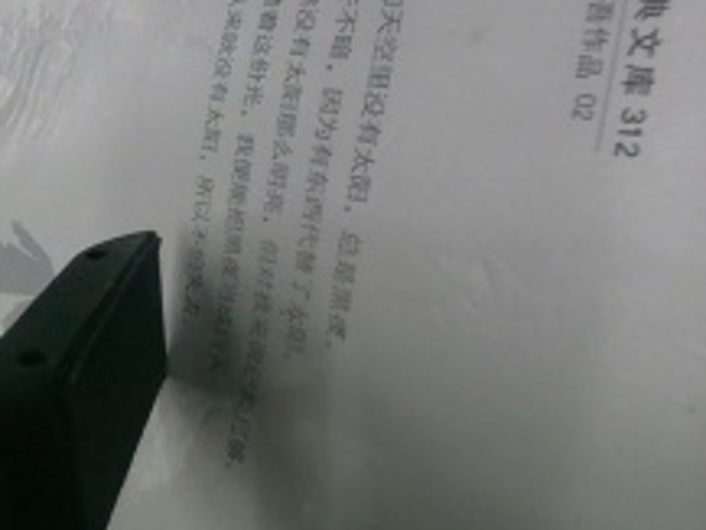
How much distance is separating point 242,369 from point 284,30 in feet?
0.145

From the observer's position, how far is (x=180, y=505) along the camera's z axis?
0.307 feet

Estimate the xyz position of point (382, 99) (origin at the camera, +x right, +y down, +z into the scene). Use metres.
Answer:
(0.003, -0.020, 0.083)

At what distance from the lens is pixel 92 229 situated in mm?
106

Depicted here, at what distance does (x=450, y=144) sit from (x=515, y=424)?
31 millimetres

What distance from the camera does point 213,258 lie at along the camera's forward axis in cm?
9.3

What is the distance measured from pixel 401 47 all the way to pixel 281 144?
0.063 feet

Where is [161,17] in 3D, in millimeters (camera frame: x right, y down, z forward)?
(-29, -37, 103)

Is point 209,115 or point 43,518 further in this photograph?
point 209,115

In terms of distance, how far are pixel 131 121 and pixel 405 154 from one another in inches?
1.79

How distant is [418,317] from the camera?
7.8cm

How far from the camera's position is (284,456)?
86mm

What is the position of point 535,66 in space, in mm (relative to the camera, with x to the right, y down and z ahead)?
(19, -21, 76)

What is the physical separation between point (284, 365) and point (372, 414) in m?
0.013

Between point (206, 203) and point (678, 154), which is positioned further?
point (206, 203)

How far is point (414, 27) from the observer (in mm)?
83

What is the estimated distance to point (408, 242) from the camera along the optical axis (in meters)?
0.080

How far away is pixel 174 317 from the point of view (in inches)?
3.78

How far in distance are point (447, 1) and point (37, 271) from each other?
0.077m

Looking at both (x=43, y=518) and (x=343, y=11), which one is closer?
(x=43, y=518)

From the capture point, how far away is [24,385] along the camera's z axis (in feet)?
0.212
